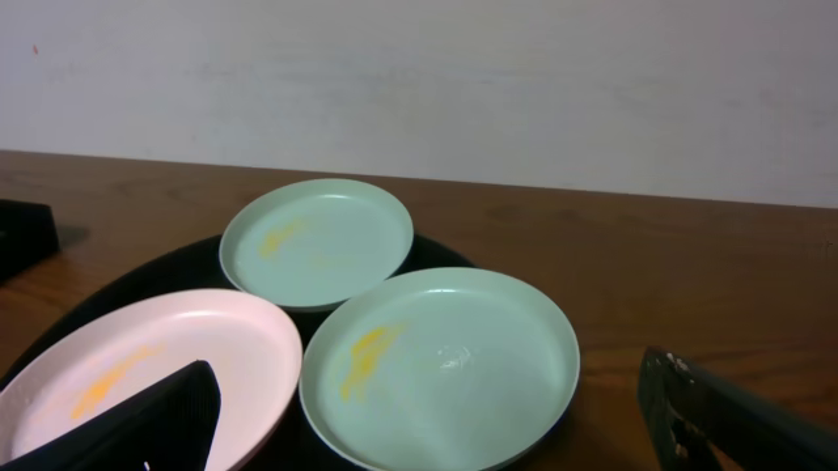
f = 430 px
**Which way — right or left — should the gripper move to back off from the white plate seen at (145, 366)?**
right

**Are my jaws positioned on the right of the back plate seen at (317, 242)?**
yes

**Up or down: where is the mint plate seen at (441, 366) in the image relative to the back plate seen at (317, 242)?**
down

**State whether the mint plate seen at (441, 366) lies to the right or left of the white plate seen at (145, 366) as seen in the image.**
right

